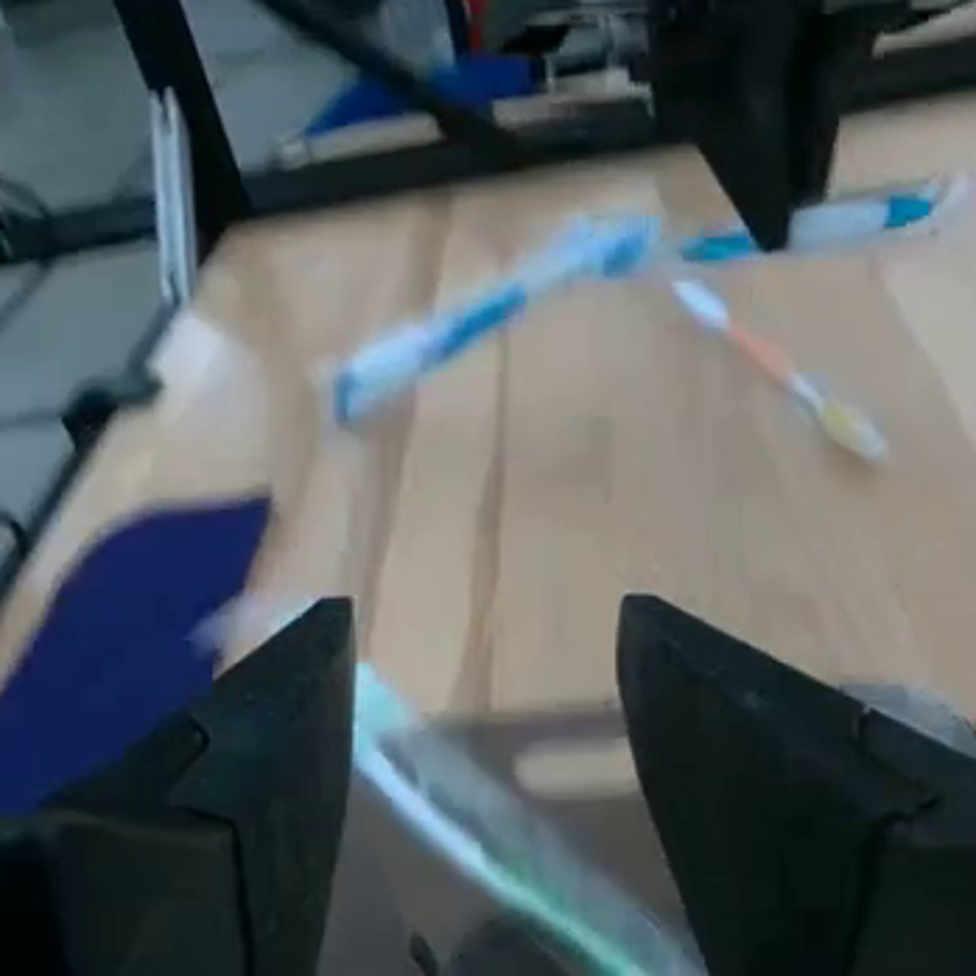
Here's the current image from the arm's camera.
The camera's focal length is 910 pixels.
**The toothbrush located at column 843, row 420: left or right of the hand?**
Right

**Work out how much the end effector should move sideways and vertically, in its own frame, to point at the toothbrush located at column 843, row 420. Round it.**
Right by 18 cm, down by 5 cm

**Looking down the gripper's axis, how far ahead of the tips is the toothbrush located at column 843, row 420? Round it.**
26 cm

